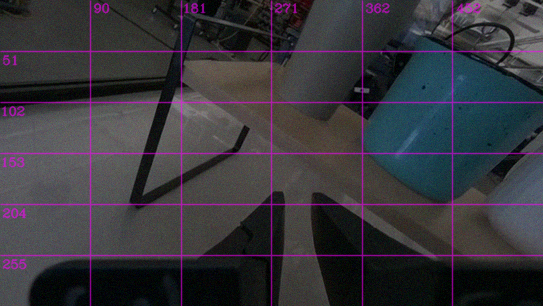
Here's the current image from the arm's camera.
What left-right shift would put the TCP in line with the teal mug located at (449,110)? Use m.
right: 0.112
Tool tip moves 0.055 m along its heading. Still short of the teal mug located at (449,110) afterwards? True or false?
true
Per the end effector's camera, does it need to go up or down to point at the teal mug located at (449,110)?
up
